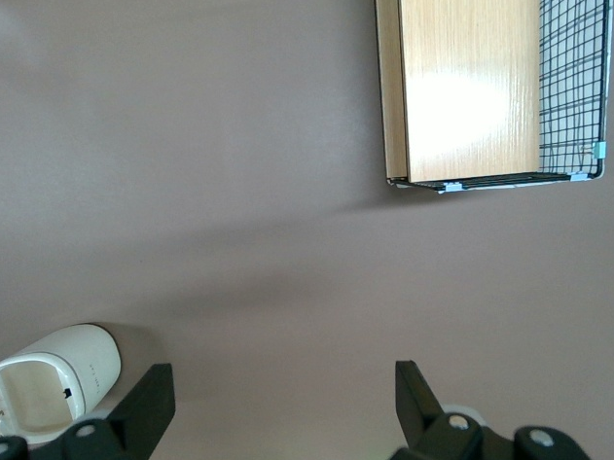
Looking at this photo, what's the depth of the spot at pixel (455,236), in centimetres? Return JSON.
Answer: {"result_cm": 61.3}
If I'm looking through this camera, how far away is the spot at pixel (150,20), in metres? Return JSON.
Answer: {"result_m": 0.574}
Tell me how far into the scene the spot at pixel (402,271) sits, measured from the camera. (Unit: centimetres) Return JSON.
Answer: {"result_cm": 62.3}
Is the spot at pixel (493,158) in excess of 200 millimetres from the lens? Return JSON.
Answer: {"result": true}
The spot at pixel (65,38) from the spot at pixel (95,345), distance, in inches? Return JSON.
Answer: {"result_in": 19.1}
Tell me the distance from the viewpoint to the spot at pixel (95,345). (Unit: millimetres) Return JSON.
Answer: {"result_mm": 602}
